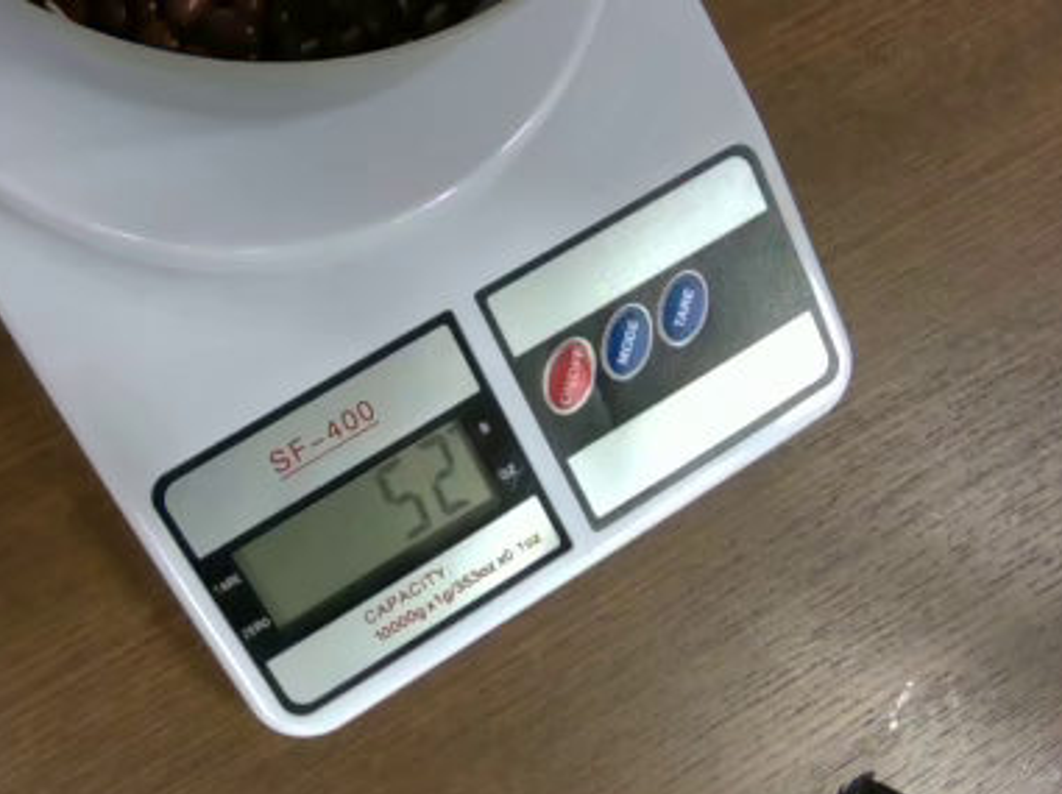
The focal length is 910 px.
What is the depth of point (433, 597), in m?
0.184
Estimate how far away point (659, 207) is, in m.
0.185
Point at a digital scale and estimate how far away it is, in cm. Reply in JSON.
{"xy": [402, 282], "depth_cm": 17.5}
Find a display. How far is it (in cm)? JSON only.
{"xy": [416, 497], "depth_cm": 18.1}
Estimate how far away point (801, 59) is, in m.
0.214
